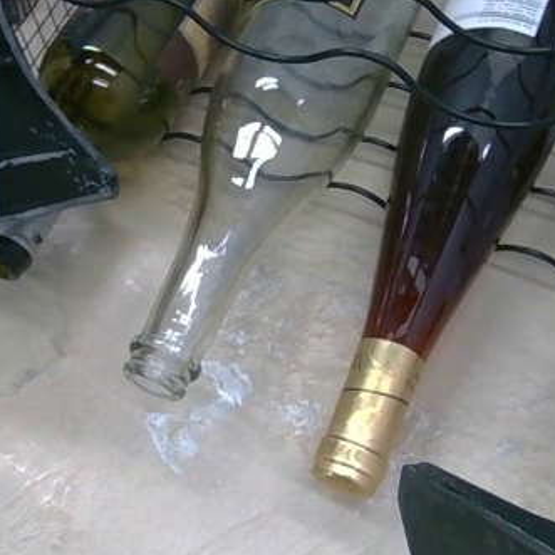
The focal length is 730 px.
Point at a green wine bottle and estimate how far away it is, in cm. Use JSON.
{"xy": [131, 49], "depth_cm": 36.1}
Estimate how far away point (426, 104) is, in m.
0.348
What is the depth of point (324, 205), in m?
0.398
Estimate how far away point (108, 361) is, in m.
0.371
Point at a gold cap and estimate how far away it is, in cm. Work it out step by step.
Location: (373, 404)
Opposite edges: (341, 488), (398, 344)
Span in pixels = √((398 - 341)² + (488 - 344)²) = 155 px
Physical span ≈ 6.4 cm
Depth = focal length × physical span / span in pixels = 730 × 6.4 / 155 = 30.1 cm
